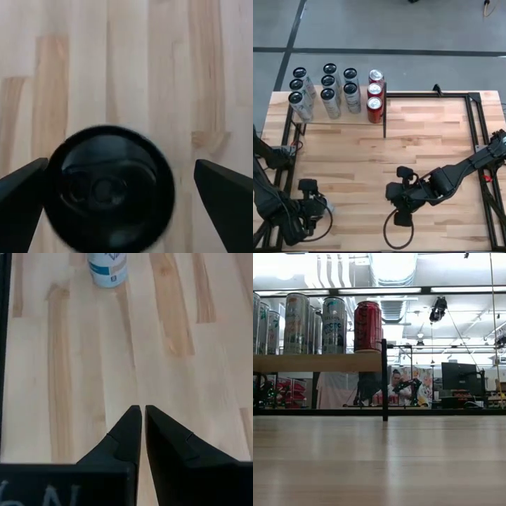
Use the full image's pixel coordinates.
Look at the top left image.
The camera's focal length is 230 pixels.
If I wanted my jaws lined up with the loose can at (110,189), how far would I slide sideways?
The lateral move that lines the hand up with the loose can at (110,189) is 0.7 centimeters to the left.
